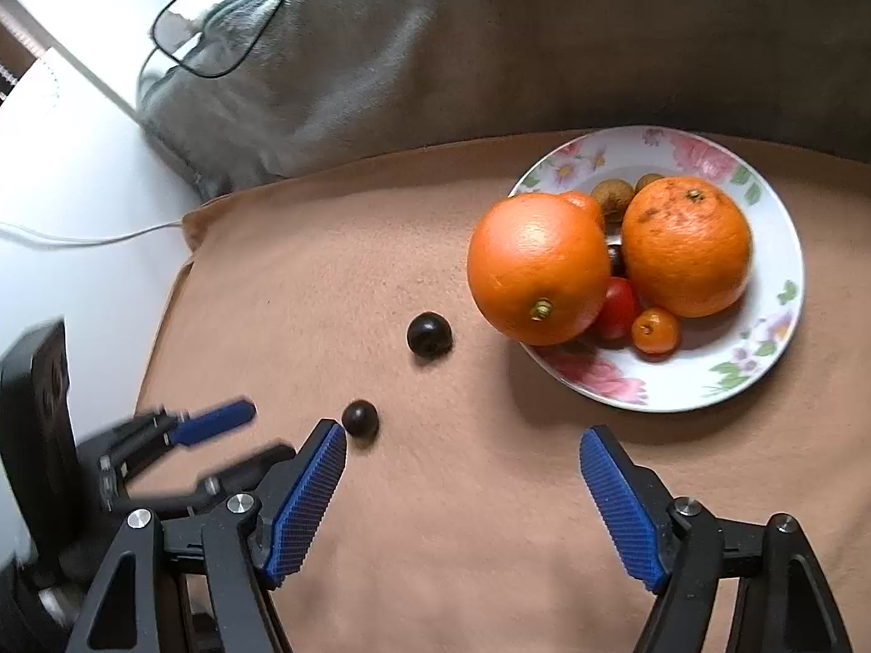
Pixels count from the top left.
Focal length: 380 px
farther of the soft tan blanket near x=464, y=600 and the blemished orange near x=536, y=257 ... The soft tan blanket
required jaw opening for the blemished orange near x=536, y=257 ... 58 mm
